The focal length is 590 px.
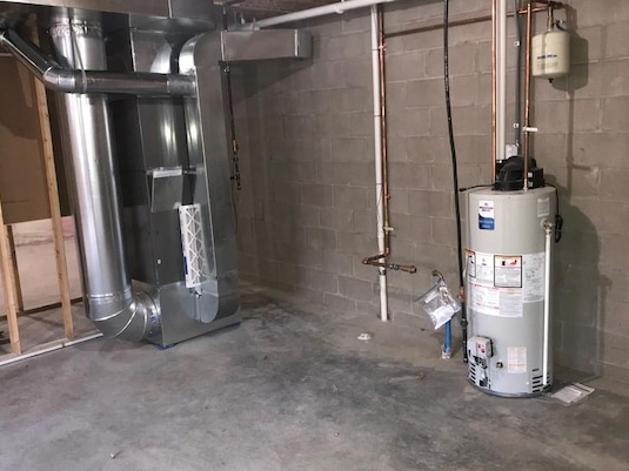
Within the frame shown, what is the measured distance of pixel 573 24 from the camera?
2.89m

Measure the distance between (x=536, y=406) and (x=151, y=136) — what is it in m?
2.64

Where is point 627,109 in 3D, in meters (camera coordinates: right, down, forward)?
(1.48, -0.60, 2.79)

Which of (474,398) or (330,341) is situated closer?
(474,398)

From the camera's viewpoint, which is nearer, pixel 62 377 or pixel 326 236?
pixel 62 377

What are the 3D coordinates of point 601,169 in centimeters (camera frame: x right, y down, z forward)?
(142, -33, 291)

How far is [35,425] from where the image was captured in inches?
115

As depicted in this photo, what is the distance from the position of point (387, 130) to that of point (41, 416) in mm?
2623

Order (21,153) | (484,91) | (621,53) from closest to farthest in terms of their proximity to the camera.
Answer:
(621,53), (484,91), (21,153)

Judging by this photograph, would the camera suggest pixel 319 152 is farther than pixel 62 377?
Yes

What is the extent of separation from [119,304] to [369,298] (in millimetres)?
1730

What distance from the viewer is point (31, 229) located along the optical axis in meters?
7.73

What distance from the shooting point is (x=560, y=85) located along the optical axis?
2.98 metres

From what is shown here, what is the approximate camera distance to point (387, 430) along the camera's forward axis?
2.69m

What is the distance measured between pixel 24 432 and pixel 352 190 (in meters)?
2.50

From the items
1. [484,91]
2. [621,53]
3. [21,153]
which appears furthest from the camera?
[21,153]

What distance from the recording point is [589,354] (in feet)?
10.2

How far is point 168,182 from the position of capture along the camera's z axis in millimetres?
3690

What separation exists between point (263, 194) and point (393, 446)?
2.83 meters

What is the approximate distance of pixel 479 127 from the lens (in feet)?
11.0

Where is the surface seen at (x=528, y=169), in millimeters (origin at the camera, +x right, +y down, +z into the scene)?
(1047, -322, 2879)

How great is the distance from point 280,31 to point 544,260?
237 cm

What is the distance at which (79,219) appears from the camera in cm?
346
